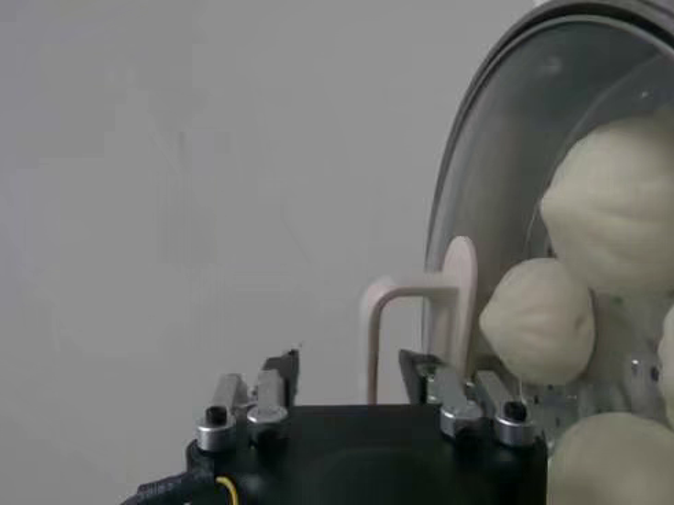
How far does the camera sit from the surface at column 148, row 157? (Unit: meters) 0.489 m
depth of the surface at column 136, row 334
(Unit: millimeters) 515 mm
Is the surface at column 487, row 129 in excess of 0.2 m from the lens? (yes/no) yes
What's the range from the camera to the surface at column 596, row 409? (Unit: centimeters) 25.0 cm
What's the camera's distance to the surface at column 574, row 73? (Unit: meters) 0.220 m
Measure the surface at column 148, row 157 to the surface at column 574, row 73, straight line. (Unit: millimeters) 418 mm
